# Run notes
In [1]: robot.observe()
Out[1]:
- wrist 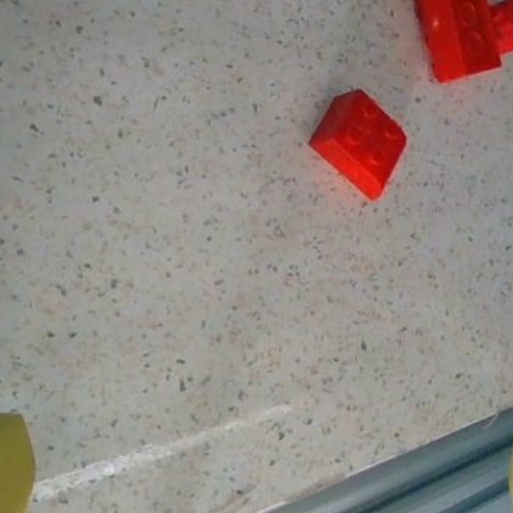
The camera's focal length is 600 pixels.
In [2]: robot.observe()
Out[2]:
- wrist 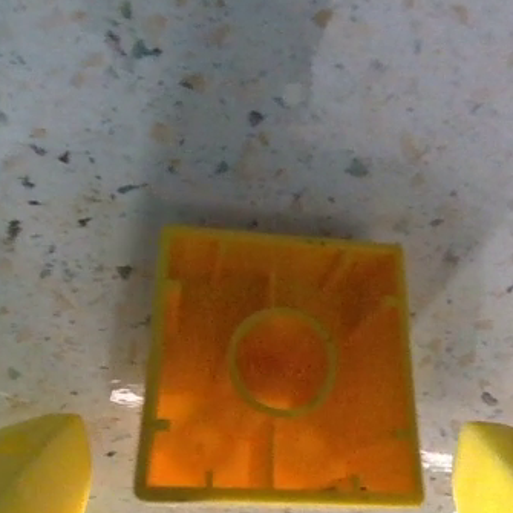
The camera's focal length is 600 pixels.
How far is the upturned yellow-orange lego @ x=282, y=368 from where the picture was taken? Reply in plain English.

7.9 cm, roughly.

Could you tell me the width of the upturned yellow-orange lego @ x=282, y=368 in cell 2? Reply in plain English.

Around 3.3 cm across.

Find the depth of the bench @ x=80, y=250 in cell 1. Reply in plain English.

Roughly 23.7 cm from the viewpoint.

